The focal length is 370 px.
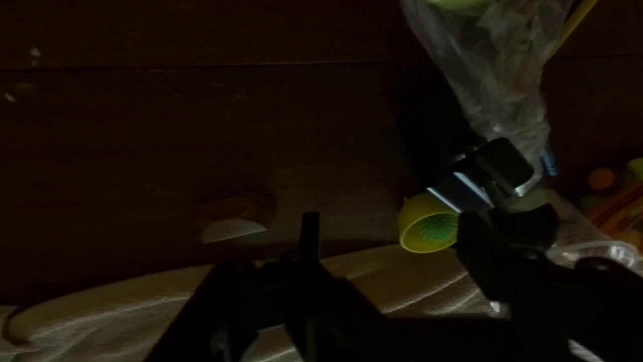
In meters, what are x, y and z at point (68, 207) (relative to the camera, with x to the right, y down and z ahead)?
(-0.200, 0.019, 0.288)

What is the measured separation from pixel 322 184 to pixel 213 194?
0.292 feet

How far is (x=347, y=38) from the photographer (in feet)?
0.735

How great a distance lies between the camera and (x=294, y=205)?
0.321 meters

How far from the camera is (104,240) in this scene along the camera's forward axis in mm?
320

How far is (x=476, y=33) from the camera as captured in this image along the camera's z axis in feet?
0.582

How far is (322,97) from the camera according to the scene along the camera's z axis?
0.821 feet

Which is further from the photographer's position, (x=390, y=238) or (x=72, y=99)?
(x=390, y=238)

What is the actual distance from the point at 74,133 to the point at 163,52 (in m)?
0.089

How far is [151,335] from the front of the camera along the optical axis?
0.423 meters

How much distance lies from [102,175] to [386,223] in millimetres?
242

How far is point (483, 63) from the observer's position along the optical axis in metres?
0.184

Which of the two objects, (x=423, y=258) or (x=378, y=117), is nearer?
(x=378, y=117)

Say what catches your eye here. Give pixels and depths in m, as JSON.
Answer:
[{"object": "clamp", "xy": [503, 159], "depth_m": 0.205}, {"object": "plastic bag", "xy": [508, 76], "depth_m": 0.191}, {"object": "yellow-green cup", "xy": [420, 242], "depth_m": 0.324}]

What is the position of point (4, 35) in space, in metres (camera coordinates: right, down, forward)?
(-0.171, -0.079, 0.198)

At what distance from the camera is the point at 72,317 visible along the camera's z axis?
356 mm

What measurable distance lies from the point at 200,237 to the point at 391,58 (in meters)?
0.205

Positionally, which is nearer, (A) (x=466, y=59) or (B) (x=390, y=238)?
(A) (x=466, y=59)
